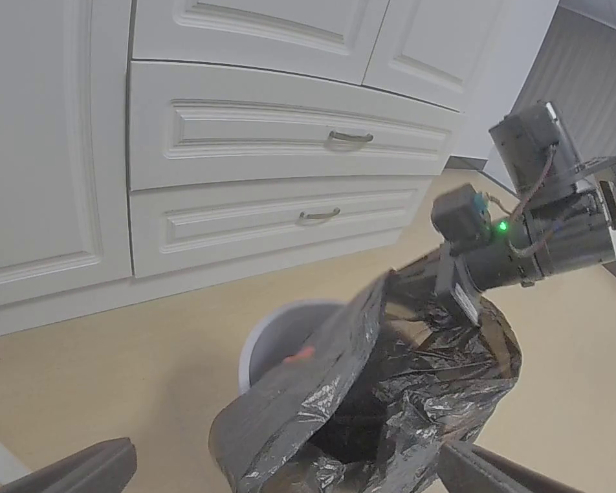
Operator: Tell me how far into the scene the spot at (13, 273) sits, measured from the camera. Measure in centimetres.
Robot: About 40.2 centimetres.
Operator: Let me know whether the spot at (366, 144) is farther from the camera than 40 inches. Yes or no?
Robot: No
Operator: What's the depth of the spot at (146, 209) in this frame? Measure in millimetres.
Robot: It's roughly 490 millimetres from the lens.
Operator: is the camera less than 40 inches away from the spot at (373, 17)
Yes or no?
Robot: Yes
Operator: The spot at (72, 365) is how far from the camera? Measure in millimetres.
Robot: It's roughly 462 millimetres from the lens.
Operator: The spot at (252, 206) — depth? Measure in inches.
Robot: The depth is 24.4 inches.
